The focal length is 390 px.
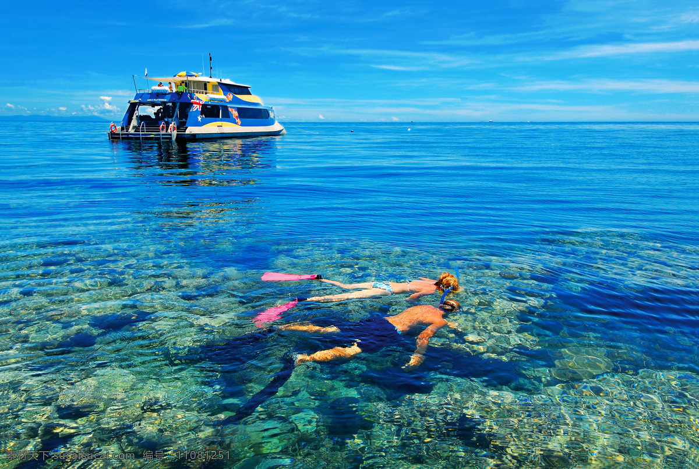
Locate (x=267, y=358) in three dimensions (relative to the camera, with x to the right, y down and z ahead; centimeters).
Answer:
(-100, 150, 473)

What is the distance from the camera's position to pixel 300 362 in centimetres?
465

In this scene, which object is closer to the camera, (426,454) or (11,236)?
(426,454)

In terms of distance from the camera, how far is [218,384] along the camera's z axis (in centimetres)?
420

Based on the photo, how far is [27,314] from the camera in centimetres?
547

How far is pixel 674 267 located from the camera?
8117 millimetres

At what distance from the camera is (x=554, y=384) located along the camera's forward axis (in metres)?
4.50

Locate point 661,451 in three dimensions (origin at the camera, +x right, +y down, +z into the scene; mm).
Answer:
(2873, 2001, 3572)

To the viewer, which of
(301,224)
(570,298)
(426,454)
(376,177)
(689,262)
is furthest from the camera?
(376,177)

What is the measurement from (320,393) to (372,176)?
18845mm

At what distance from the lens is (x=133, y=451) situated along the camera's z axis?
3301 millimetres

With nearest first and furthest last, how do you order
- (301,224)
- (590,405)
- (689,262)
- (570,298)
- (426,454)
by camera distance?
(426,454) → (590,405) → (570,298) → (689,262) → (301,224)

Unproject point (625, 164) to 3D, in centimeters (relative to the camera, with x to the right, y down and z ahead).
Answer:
(2005, -507, 2814)

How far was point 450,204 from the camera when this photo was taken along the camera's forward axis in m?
14.9

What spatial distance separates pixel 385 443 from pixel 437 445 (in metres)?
0.47

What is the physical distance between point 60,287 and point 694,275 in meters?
11.7

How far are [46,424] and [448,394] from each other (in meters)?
3.90

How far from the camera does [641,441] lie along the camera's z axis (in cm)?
369

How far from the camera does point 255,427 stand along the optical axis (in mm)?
3650

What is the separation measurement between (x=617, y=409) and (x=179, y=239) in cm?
886

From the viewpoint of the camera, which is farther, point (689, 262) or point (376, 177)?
point (376, 177)

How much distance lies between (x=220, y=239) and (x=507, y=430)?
25.1 ft
